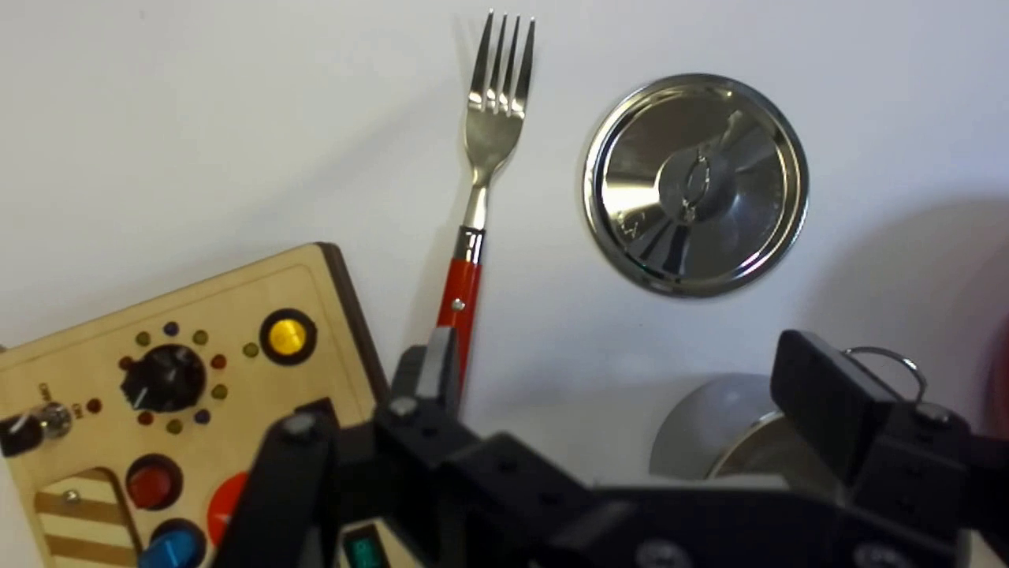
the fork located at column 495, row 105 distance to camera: 0.264 m
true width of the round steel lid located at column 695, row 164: 0.099 m
